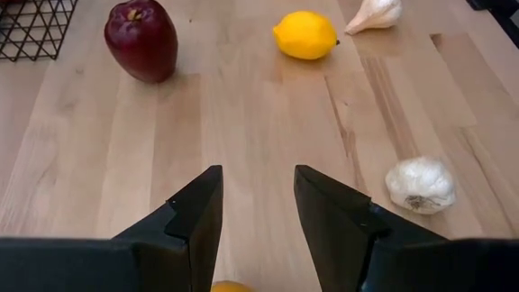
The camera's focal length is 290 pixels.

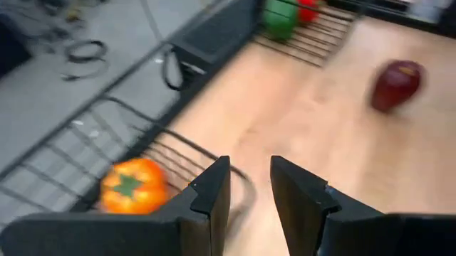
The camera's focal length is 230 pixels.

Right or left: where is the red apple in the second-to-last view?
Left
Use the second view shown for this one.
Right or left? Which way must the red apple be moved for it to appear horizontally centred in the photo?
Left
